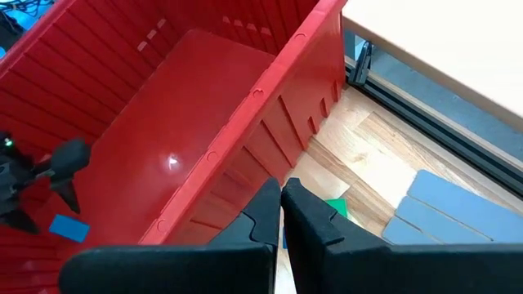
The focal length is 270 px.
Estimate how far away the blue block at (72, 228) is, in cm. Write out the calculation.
Physical size ≈ 6.3 cm
Opposite edges: (52, 221), (86, 234)
Apparent size = √((86 - 52)² + (234 - 221)²) = 36 px
Distance = focal length · physical size / apparent size = 270 · 6.3 / 36 = 47.2 cm
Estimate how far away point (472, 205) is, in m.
0.319
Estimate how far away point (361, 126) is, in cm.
40.5
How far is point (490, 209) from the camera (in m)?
0.312
